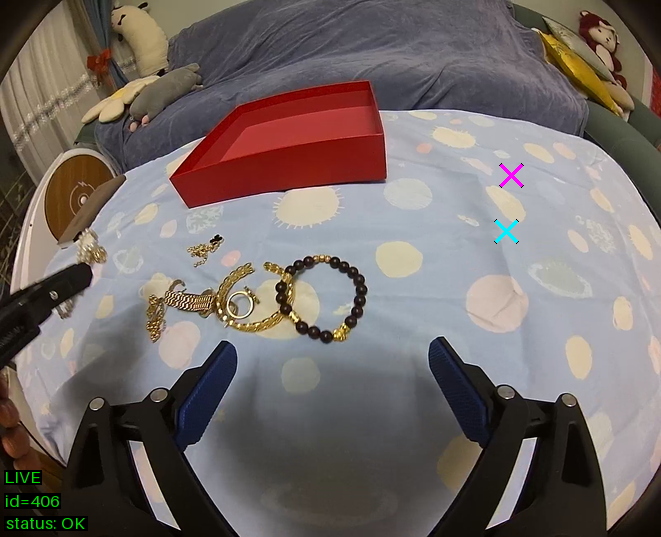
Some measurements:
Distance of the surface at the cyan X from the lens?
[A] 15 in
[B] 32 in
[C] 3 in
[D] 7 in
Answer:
D
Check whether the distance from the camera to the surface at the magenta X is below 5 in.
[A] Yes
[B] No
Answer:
B
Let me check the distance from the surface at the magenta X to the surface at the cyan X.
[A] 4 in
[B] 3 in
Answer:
A
